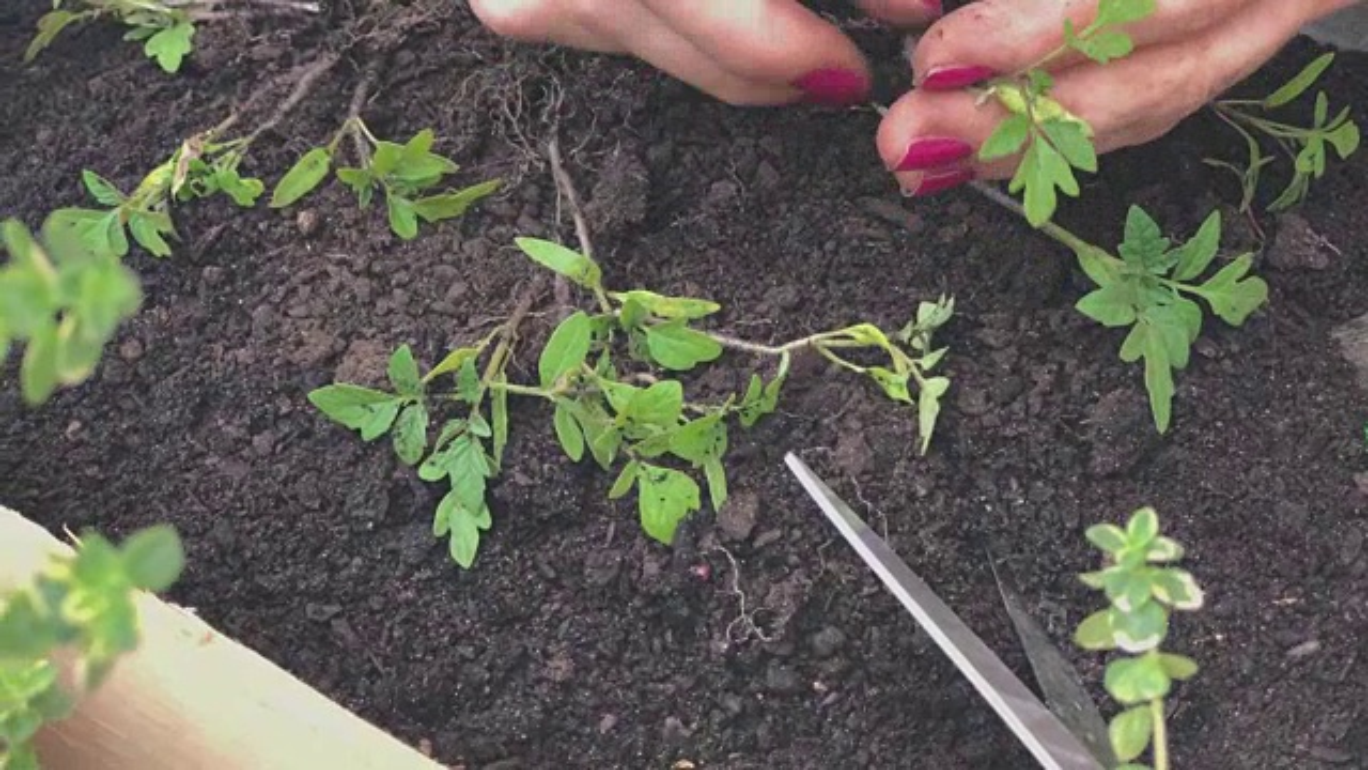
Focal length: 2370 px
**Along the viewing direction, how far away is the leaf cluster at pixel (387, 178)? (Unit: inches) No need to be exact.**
about 19 in

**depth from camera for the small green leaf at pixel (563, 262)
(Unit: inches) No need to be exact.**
about 18 in

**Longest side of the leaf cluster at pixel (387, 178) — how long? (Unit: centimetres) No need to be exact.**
about 4 cm

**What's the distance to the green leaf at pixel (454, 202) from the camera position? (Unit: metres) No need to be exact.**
about 0.50 m

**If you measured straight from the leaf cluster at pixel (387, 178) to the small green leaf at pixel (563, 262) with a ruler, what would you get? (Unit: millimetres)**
about 53 mm

